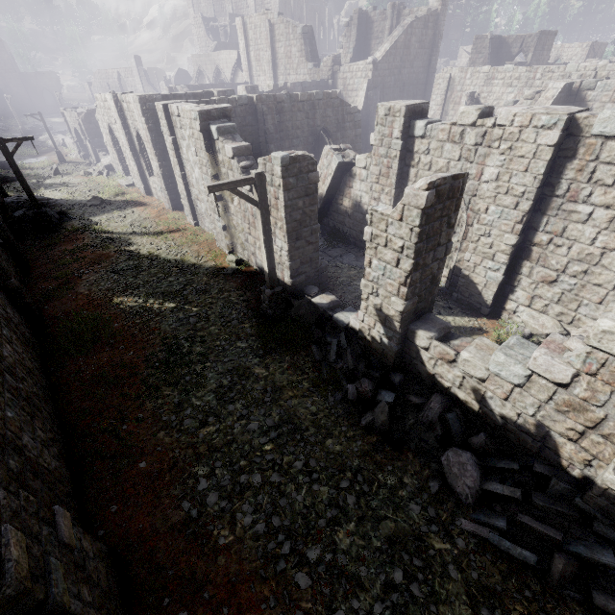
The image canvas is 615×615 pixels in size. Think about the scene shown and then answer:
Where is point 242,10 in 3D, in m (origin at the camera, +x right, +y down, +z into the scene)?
(-11.62, -53.29, 55.09)

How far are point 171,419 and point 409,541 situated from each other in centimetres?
567

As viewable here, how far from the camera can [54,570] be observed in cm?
345

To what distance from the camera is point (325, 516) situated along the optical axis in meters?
5.75

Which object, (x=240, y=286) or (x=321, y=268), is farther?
(x=240, y=286)

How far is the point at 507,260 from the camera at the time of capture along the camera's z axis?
9422mm

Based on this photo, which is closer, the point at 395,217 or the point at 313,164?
the point at 395,217

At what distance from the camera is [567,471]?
5562mm

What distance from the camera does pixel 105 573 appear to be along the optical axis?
4613mm

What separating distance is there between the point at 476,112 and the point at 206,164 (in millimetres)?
9771

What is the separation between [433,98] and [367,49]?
15735mm

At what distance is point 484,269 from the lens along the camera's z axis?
10102 millimetres

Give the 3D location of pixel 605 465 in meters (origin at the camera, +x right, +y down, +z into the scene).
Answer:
(4.84, 2.56, 4.99)

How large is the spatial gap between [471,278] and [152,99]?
743 inches

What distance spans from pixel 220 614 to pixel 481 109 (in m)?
12.8

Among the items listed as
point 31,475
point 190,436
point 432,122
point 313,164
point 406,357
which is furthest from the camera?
point 432,122

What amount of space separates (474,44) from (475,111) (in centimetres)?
3692

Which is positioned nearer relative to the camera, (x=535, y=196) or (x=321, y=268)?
(x=535, y=196)

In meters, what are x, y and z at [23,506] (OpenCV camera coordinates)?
(-3.29, 2.31, 3.56)

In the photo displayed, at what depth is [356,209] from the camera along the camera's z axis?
46.9 feet

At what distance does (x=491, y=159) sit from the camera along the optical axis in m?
9.01

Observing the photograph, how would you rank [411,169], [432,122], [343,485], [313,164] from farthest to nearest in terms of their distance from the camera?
[411,169] → [432,122] → [313,164] → [343,485]

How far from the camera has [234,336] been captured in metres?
9.98
